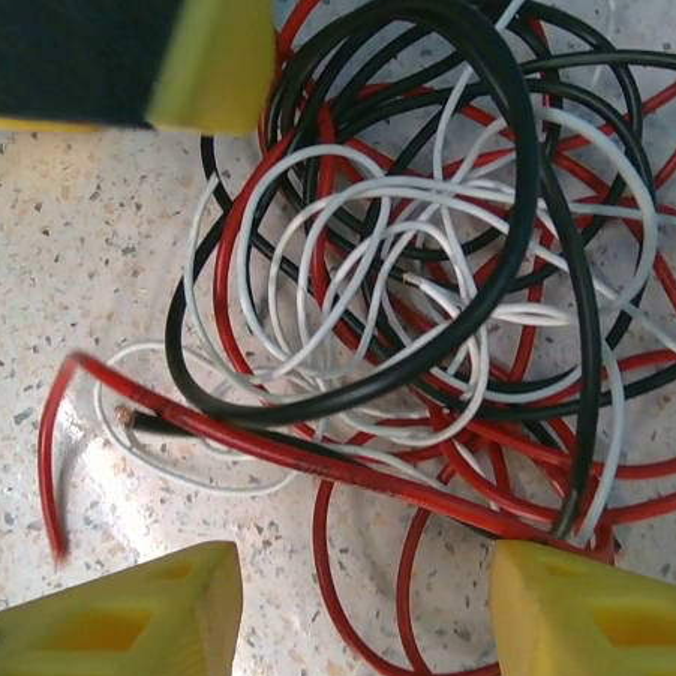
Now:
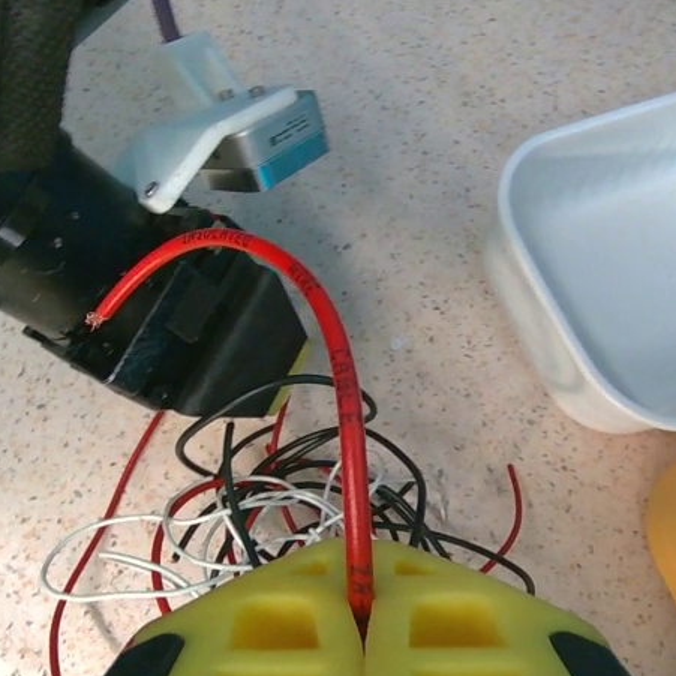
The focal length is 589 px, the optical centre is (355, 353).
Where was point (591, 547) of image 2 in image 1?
out of view
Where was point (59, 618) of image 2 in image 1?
hidden
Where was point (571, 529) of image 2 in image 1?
out of view
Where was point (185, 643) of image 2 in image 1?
on the gripper
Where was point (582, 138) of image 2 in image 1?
out of view
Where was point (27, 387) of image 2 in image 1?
[106, 217]
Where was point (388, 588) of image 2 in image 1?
on the gripper
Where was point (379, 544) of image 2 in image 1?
on the gripper
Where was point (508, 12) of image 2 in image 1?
out of view
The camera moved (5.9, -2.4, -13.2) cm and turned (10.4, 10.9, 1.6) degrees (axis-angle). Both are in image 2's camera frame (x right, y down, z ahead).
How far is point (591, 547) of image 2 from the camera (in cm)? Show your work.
In image 1: out of view, so can't triangulate
Estimated depth ≈ 29.4 cm
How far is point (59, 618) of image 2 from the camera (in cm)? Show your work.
In image 1: hidden, so can't triangulate
Estimated depth ≈ 25.4 cm
